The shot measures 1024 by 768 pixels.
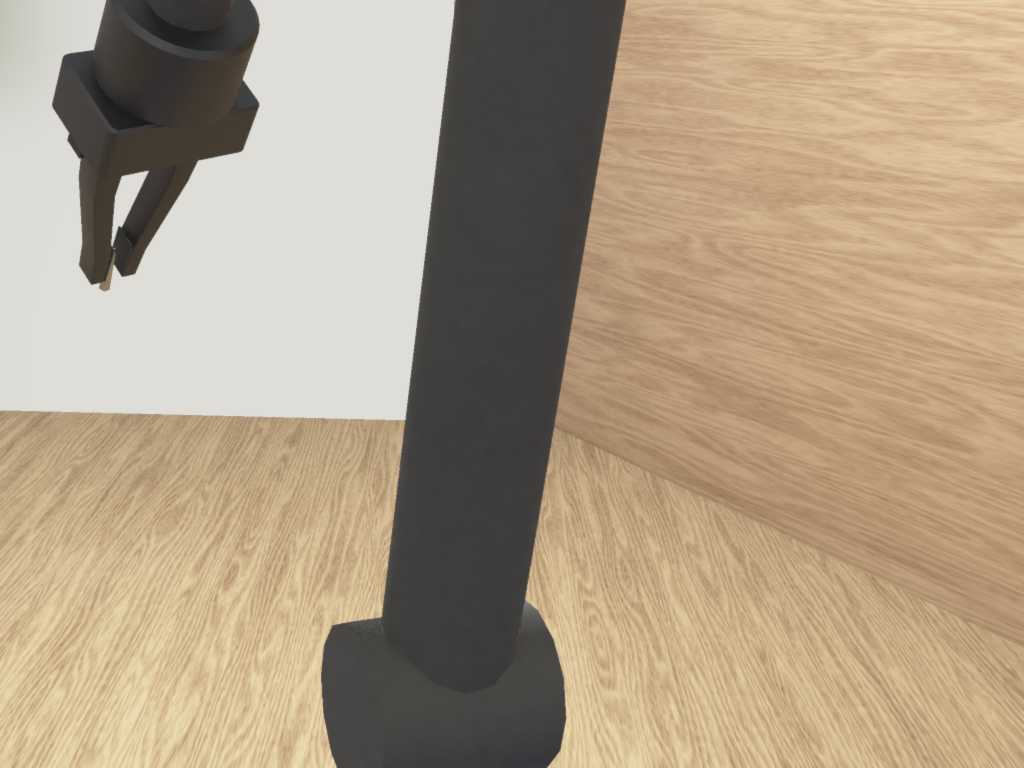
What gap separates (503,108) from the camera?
0.350 meters

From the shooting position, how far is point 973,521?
340.0 cm

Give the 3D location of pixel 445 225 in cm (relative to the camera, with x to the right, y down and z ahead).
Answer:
(-1.7, -4.0, 37.0)

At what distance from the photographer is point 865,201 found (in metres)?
3.620

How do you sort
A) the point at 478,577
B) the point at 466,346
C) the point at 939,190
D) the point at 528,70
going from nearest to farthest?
the point at 528,70, the point at 466,346, the point at 478,577, the point at 939,190

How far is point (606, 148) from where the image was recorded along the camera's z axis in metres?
4.594

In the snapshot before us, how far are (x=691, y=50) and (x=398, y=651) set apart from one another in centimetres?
392.4

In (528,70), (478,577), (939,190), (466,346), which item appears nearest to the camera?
(528,70)

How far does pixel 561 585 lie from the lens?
11.735 feet

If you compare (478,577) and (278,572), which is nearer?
(478,577)

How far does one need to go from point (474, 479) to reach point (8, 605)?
10.456 feet

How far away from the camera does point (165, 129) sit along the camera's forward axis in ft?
2.438

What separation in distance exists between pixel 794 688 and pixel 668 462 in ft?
4.763

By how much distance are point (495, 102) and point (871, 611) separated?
329.8 cm

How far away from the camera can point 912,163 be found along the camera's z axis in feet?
11.394

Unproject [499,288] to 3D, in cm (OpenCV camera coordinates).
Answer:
(-0.3, -2.4, 36.9)

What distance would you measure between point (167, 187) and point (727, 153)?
3.388m

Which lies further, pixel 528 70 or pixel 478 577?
pixel 478 577

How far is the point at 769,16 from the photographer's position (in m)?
3.873

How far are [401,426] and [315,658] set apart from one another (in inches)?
74.64

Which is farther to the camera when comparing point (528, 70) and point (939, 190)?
point (939, 190)

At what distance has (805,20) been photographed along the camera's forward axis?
375.3 centimetres

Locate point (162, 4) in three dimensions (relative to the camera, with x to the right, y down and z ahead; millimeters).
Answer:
(-165, -179, 702)
